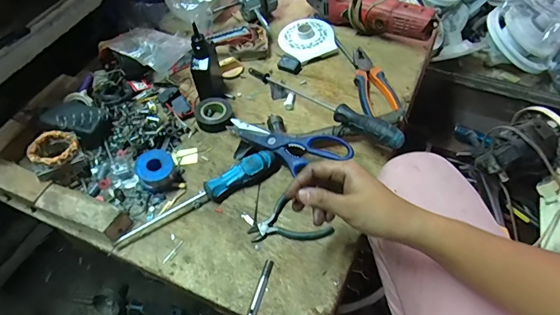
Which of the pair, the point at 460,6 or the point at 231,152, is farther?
the point at 460,6

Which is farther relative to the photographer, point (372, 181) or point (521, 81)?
point (521, 81)

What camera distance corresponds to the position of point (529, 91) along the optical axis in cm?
82.5

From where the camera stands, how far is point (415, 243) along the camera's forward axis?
14.55 inches

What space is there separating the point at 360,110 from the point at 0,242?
777 mm

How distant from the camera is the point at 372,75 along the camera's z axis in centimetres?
66.6

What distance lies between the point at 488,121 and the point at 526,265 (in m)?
0.579

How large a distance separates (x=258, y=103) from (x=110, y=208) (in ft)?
0.961

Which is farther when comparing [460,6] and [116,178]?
[460,6]

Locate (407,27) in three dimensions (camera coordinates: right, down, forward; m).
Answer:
(0.226, -0.231, 0.682)

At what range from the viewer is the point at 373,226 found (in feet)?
1.208

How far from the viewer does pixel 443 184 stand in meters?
0.474

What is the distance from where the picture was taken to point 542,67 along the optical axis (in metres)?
0.808

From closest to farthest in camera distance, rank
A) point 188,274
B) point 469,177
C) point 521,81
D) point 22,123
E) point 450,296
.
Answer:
point 450,296 < point 188,274 < point 22,123 < point 469,177 < point 521,81

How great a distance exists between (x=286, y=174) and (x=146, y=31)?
40.9cm

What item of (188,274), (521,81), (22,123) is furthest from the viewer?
(521,81)

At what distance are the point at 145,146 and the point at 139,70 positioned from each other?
0.619 ft

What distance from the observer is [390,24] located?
69.9 centimetres

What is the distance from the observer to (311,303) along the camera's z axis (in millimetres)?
461

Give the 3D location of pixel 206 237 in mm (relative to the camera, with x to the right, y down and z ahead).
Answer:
(-100, 109, 524)

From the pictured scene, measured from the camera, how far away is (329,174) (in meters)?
0.402

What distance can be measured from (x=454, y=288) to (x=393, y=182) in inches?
5.39

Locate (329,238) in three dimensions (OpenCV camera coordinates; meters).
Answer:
(0.066, 0.108, 0.509)
